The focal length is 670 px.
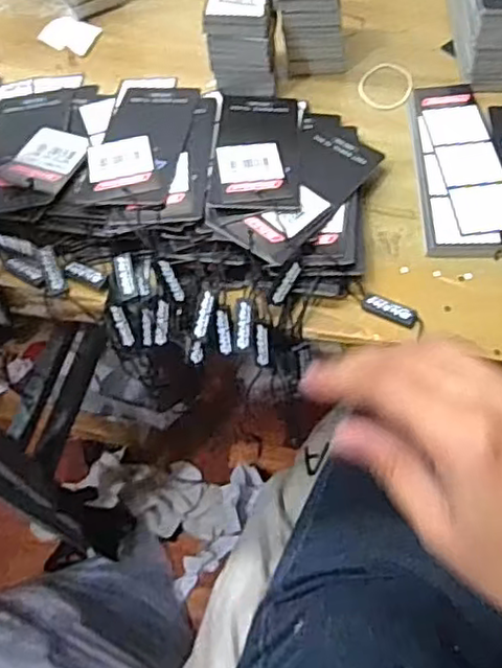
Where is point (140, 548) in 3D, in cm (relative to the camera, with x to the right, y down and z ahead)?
(-16.7, 31.8, 116.1)

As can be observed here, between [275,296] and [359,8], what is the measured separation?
0.27m

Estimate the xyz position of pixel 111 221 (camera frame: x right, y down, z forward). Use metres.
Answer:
(-0.074, -0.063, 0.360)

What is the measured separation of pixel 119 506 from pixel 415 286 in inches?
35.41

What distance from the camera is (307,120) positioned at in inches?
15.88

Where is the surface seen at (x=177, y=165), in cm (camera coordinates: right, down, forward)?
(-4.2, -9.7, 37.2)

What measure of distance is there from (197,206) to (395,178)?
125 millimetres

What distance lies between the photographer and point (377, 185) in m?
0.39

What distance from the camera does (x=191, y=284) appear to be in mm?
361

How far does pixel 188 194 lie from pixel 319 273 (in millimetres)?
83

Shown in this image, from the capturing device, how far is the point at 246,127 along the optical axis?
39.3cm

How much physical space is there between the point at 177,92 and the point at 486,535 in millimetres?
315

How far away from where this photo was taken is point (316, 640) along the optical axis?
0.46 meters

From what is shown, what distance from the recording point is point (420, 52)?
437mm

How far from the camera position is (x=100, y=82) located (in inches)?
17.34

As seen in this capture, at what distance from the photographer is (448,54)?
43.5 cm

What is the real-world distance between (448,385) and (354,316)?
113 mm

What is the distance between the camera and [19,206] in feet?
1.23

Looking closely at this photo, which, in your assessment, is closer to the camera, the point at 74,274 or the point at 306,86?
the point at 74,274
